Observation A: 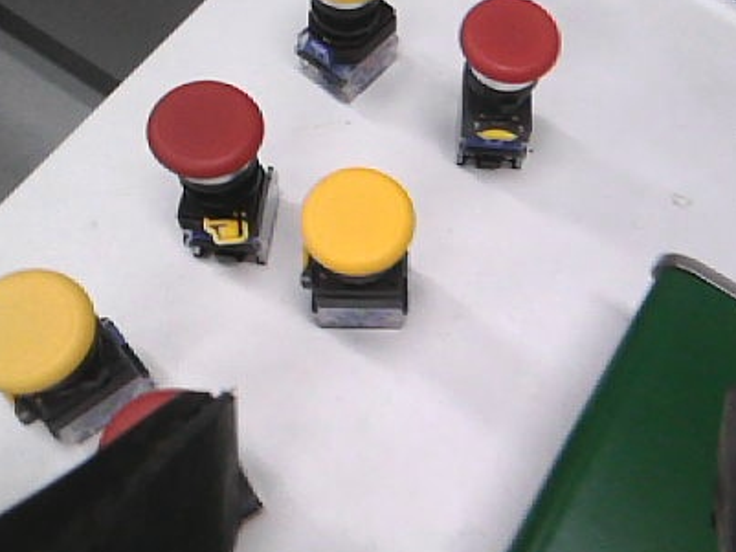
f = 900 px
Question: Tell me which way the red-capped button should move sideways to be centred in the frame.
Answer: right

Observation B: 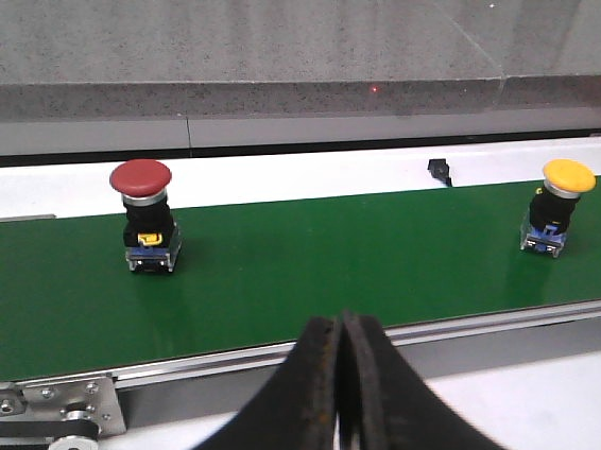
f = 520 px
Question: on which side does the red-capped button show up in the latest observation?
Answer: left

